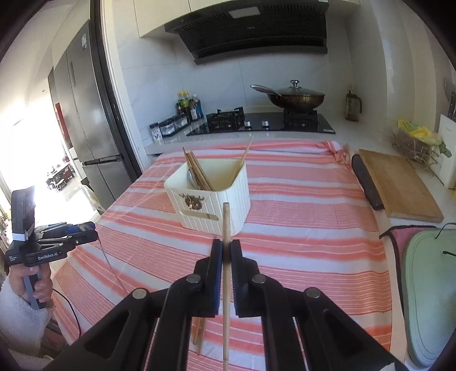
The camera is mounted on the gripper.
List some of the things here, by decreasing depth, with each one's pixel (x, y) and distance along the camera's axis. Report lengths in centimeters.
1. seasoning bottle: [200, 114]; 121.4 cm
2. seasoning bottle: [193, 110]; 115.9 cm
3. seasoning bottle: [156, 134]; 92.0 cm
4. black gas stove: [235, 120]; 91.2 cm
5. white plastic basket: [196, 209]; 36.0 cm

